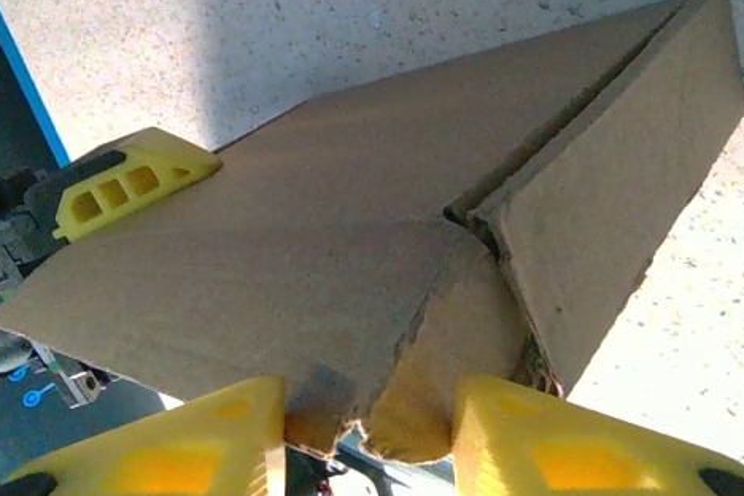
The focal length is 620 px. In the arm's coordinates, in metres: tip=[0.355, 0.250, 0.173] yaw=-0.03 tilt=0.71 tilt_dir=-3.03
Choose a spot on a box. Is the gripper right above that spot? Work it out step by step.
Box: pixel (430, 224)
Going straight down, the gripper lands at: (372, 406)
Error right in the image ≈ -0.011 m (measured in the arm's xy plane; from this camera angle, the point appears right of the landing spot)
Error up in the image ≈ 0.011 m
Image right, in the arm's axes = (cos(yaw), sin(yaw)) = (cos(-0.03), sin(-0.03)) = (1.000, -0.030)
Image up, in the arm's axes = (-sin(yaw), cos(yaw)) = (0.030, 1.000)
Move = error right * image right + error up * image up = -0.011 * (1.000, -0.030) + 0.011 * (0.030, 1.000) = (-0.011, 0.011) m
New position = tip + move = (0.355, 0.250) + (-0.011, 0.011) = (0.344, 0.261) m
Length of the move = sqrt((-0.011)^2 + 0.011^2) = 0.016 m
Lined up (within 0.02 m)? 0.016 < 0.02, so yes
